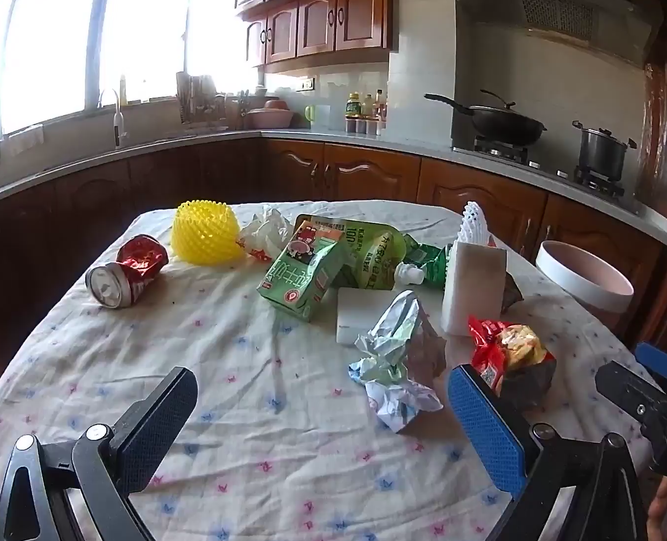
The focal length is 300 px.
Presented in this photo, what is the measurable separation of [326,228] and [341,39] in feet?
4.978

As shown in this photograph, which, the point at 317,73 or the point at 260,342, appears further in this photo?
the point at 317,73

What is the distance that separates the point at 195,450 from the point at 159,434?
4.10 inches

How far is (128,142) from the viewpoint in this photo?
128.6 cm

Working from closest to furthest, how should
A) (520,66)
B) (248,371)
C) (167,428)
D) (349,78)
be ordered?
(167,428) < (248,371) < (520,66) < (349,78)

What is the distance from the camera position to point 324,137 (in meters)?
1.248

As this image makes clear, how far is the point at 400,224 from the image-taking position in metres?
0.528

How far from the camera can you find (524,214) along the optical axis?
82.5 centimetres

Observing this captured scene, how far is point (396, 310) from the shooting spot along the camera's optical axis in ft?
0.648

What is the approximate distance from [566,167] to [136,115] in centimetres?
223.8

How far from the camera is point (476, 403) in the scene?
8.6 cm

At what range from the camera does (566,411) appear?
0.171 metres

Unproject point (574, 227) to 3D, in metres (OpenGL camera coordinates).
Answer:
(0.751, 0.139, -0.719)

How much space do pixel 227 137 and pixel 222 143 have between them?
0.043 meters

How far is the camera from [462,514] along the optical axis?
0.384ft

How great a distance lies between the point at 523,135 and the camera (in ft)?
3.028

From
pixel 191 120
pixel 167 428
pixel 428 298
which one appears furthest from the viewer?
pixel 191 120

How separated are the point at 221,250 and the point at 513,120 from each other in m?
1.107

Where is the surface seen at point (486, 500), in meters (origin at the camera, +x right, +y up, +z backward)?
(0.091, -0.132, -0.123)

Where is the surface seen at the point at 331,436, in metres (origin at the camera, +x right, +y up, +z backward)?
(0.000, -0.104, -0.171)

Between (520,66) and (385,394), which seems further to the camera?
(520,66)

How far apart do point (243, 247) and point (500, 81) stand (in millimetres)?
1480
